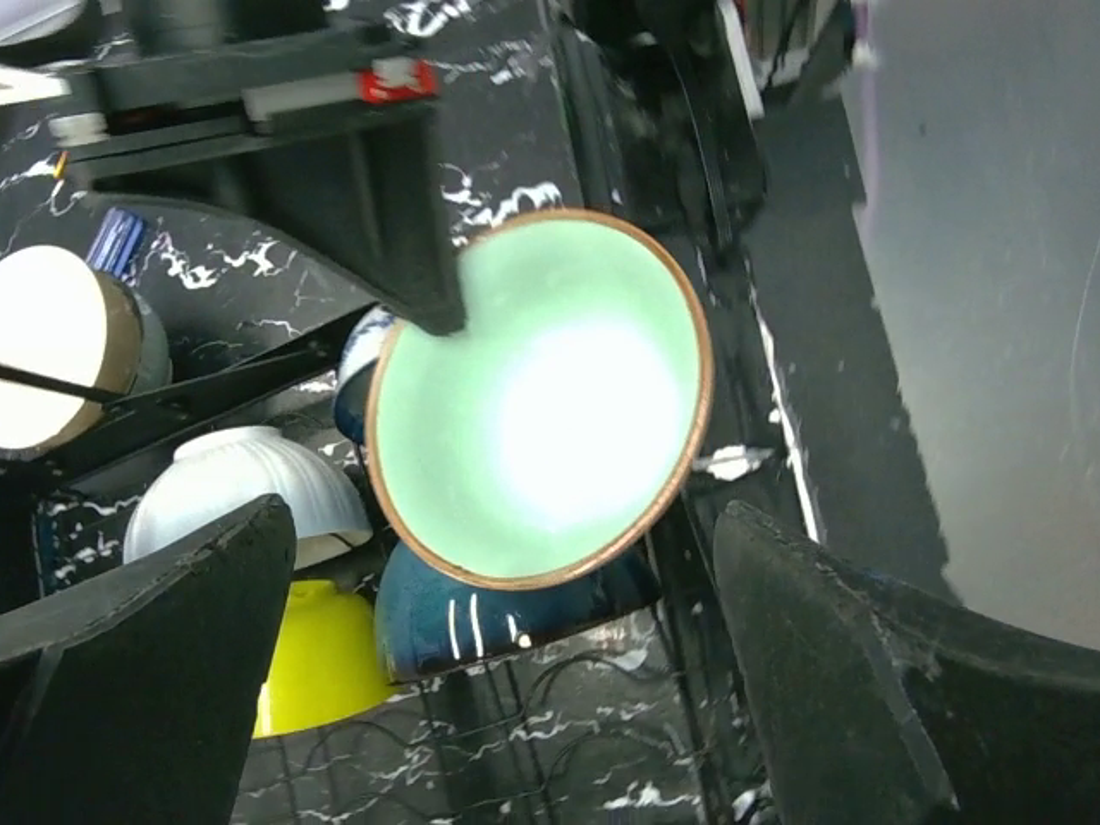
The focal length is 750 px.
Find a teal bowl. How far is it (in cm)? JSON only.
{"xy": [540, 411], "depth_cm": 26.4}
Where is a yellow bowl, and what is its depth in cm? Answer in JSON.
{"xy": [327, 683], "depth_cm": 31.6}
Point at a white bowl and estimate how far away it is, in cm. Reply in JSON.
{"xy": [236, 464], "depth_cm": 33.7}
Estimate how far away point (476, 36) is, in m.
0.461
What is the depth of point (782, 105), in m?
0.392
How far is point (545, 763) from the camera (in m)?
0.375
